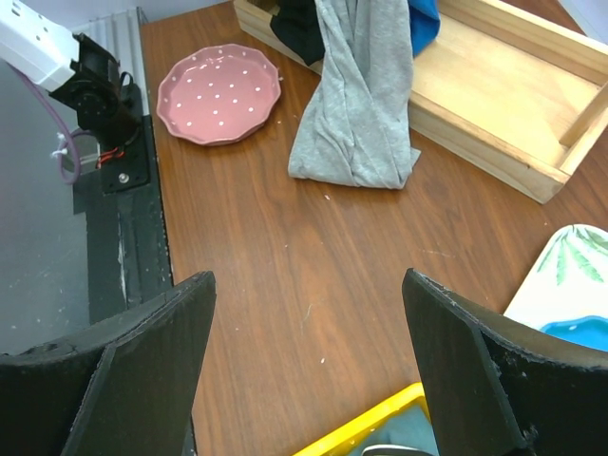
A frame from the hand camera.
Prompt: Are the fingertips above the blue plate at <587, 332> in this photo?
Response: Yes.

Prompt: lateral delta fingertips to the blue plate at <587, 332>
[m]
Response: Something like 0.301 m right.

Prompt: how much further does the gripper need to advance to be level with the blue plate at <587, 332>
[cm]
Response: 9.3 cm ahead.

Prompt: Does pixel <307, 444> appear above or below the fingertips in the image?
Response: Pixel <307, 444> appears below the fingertips in the image.

